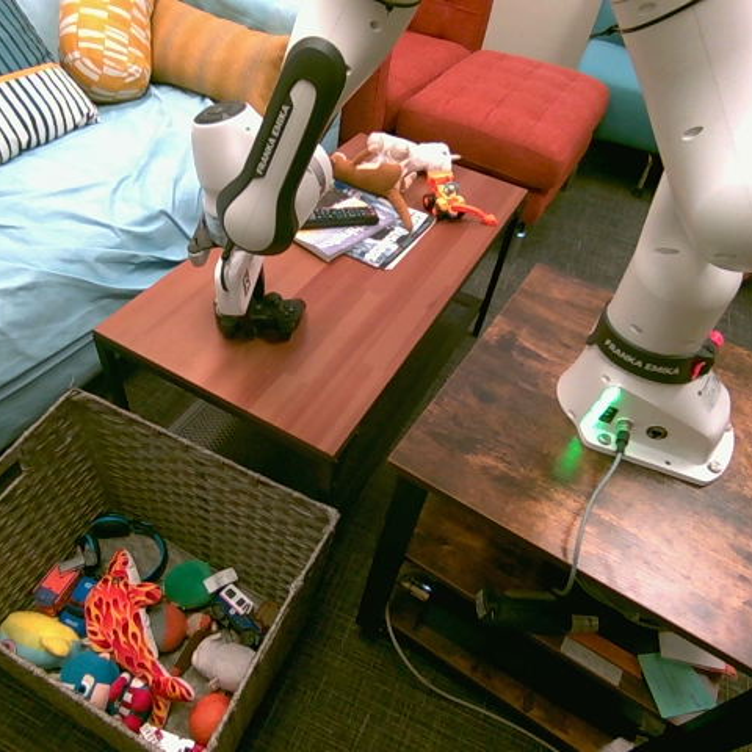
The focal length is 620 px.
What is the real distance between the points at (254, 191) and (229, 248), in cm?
15.9
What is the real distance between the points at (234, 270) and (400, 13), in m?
0.370
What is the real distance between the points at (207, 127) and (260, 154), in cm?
12.4
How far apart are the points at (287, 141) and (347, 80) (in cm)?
8.5
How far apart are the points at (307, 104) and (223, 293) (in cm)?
30.5
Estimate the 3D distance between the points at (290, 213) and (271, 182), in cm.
4.0
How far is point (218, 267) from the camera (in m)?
0.828
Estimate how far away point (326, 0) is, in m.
0.576
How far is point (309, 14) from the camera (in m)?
0.588
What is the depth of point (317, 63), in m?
0.587
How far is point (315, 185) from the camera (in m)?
0.743
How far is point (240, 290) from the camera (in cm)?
83.9
